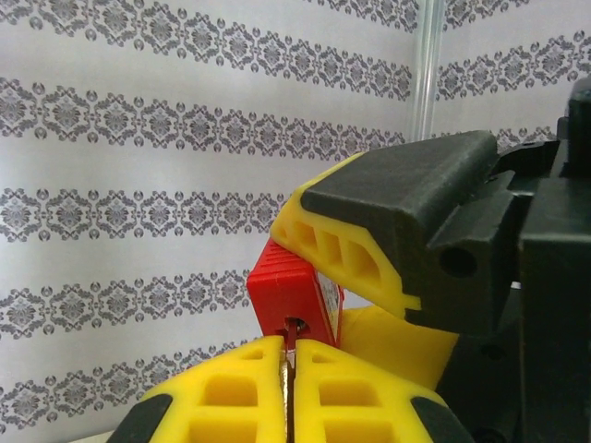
Checking the point at <473, 125> against the padlock near <288, 287>, the one with less depth is the padlock near <288, 287>.
From the viewpoint of this photo, the point at <275, 243> is 12.3 centimeters away.
The camera is separated from the point at <405, 160> by 9.2 centimeters.
The distance from the camera to the point at <389, 405> is 6.2 centimeters.
The depth of the point at <517, 231> is 6.7 centimeters.
Comparing the point at <59, 342> with the point at <506, 425>, the object at greater depth is the point at <59, 342>.
